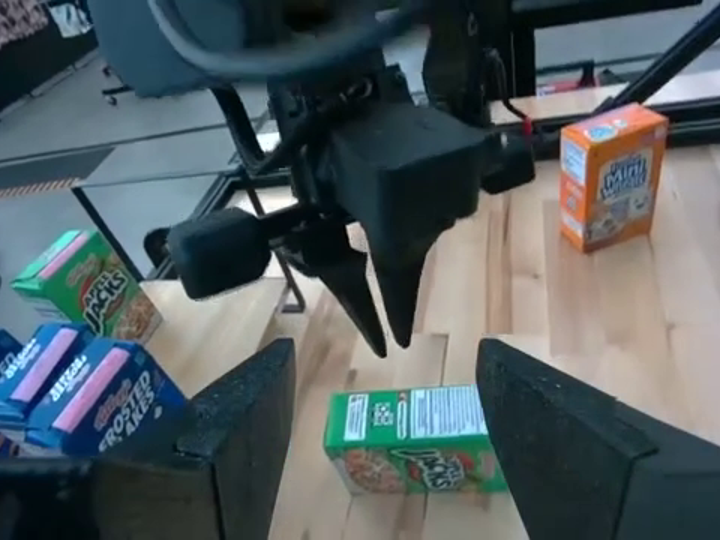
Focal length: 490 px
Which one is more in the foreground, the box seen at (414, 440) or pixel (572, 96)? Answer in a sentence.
Pretty sure it's the box seen at (414, 440).
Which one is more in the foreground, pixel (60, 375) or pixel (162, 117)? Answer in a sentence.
Pretty sure it's pixel (60, 375).
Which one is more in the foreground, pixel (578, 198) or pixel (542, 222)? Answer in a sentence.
Pretty sure it's pixel (578, 198).
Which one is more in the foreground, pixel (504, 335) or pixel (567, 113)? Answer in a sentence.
Pretty sure it's pixel (504, 335).
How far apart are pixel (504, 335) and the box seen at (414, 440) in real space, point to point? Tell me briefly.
About 16.9 cm apart.
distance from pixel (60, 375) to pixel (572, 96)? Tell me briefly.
About 70.9 cm.
